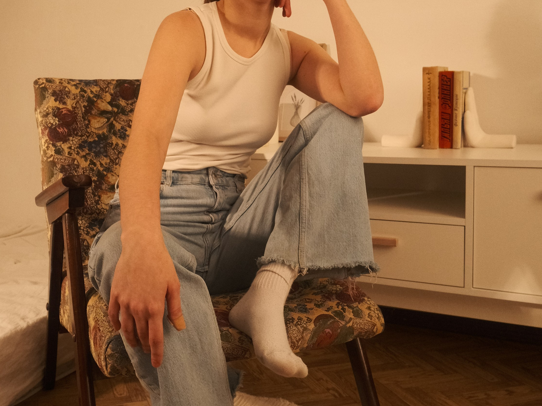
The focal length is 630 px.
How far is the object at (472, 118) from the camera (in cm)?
166.0
